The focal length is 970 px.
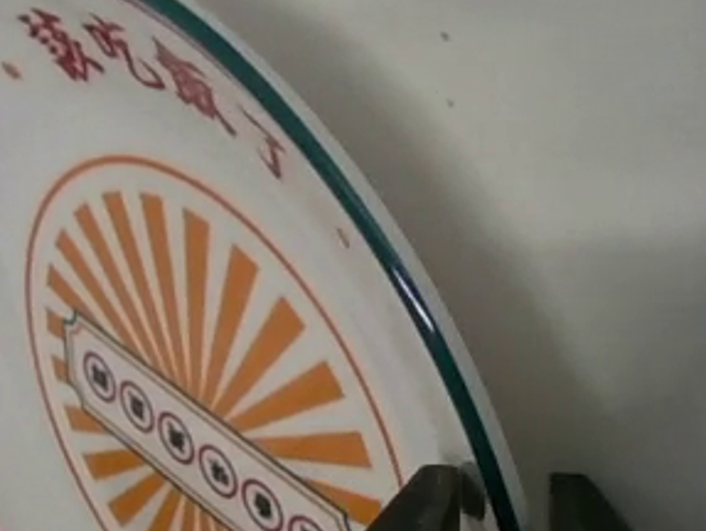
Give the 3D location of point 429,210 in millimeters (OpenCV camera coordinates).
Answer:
(12, -8, 144)

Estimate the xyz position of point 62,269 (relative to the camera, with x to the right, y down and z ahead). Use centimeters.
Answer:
(-6.1, 0.1, 21.9)

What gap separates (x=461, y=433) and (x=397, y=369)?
0.057ft

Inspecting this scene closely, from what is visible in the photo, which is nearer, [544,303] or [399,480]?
[544,303]

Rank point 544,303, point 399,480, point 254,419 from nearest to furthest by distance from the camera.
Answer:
point 544,303, point 399,480, point 254,419

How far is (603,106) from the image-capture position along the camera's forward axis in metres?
0.117

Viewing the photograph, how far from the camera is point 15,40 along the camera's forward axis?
7.58 inches

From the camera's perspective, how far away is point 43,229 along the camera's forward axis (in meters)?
0.219

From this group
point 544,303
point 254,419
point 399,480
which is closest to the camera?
point 544,303

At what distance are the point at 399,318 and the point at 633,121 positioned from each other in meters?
0.048

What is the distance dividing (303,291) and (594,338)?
0.054 metres

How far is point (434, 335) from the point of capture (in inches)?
5.21

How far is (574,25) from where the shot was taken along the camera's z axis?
0.117 m

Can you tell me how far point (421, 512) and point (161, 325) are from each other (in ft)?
0.312

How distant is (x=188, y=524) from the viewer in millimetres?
215

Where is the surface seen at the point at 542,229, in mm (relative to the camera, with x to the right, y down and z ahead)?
(26, -5, 130)

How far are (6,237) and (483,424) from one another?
0.461ft

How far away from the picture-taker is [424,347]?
0.440ft

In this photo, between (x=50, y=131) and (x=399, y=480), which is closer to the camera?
(x=399, y=480)

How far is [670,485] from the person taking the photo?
0.415 feet

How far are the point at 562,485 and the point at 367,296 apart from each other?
44 mm

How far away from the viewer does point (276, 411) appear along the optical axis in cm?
17.9
